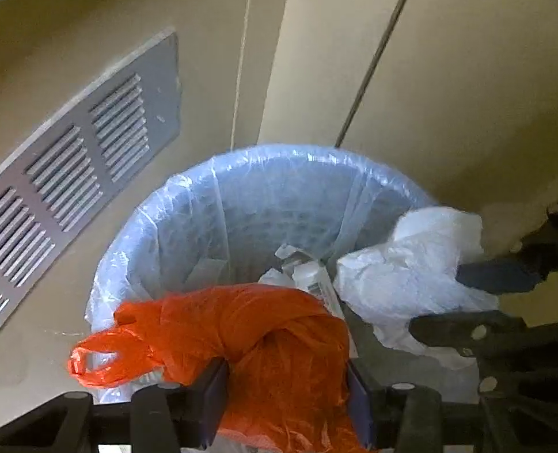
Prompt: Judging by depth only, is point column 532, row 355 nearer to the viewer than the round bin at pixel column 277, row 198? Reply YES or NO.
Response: YES

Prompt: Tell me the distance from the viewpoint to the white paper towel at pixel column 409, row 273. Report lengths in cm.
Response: That's 19 cm.

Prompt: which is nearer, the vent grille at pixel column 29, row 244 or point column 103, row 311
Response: Going with the vent grille at pixel column 29, row 244.

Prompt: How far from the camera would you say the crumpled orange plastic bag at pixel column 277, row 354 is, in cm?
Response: Depth: 14 cm.

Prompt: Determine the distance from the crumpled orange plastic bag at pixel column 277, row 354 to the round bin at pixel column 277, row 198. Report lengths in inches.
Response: That's roughly 7 in.

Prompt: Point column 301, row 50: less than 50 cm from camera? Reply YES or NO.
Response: YES

